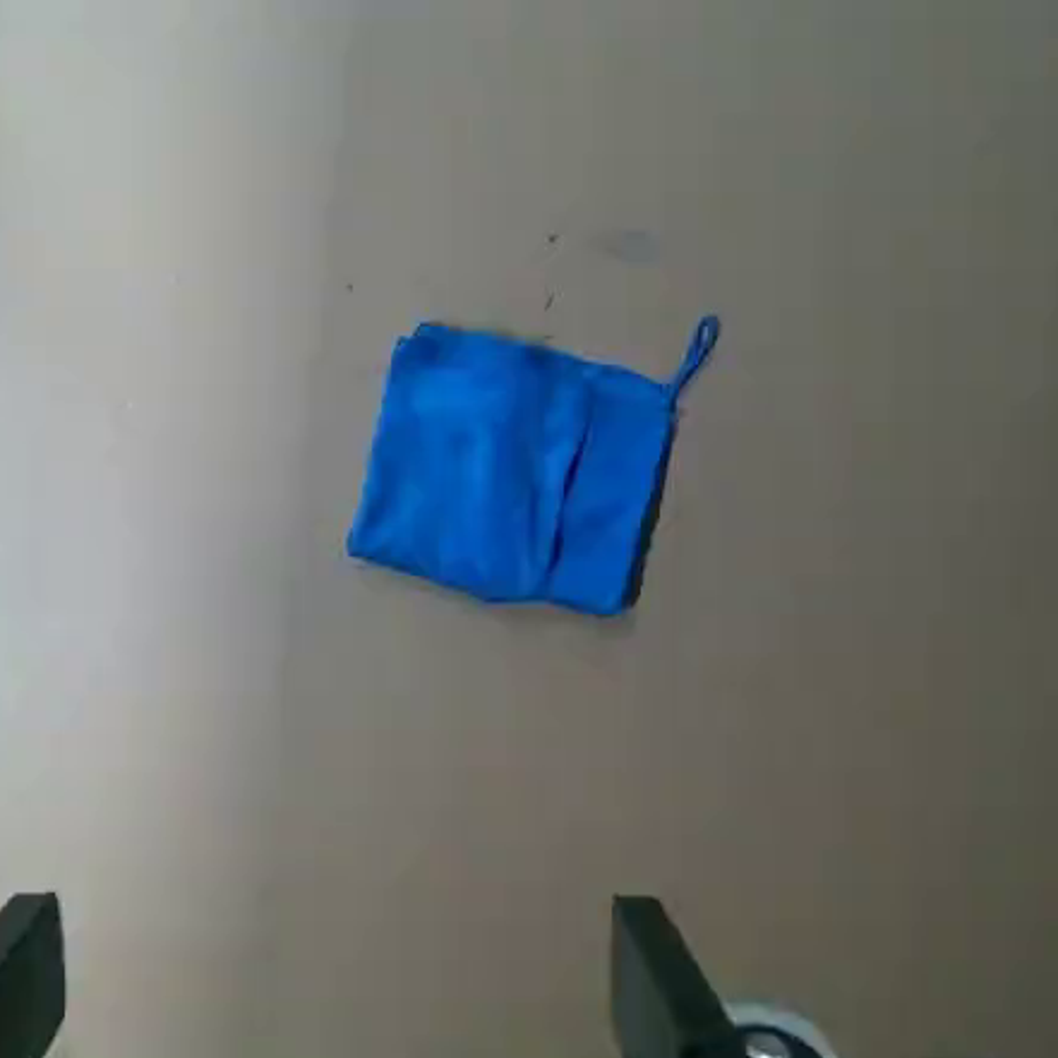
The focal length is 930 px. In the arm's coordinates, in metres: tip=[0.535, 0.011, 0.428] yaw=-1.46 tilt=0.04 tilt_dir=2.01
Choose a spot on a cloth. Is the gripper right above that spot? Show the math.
Cloth: pixel (517, 454)
Where the gripper would land: (411, 580)
Gap right in the image: about 0.063 m
Gap up in the image: about 0.076 m
Image right, in the arm's axes = (cos(yaw), sin(yaw)) = (cos(-1.46), sin(-1.46)) = (0.111, -0.994)
Image up, in the arm's axes = (-sin(yaw), cos(yaw)) = (0.994, 0.111)
Move = gap right * image right + gap up * image up = 0.063 * (0.111, -0.994) + 0.076 * (0.994, 0.111) = (0.083, -0.054) m
New position = tip + move = (0.535, 0.011) + (0.083, -0.054) = (0.618, -0.043) m
Length of the move = sqrt(0.083^2 + (-0.054)^2) = 0.099 m
Lined up (within 0.02 m)? 0.099 >= 0.02, so no
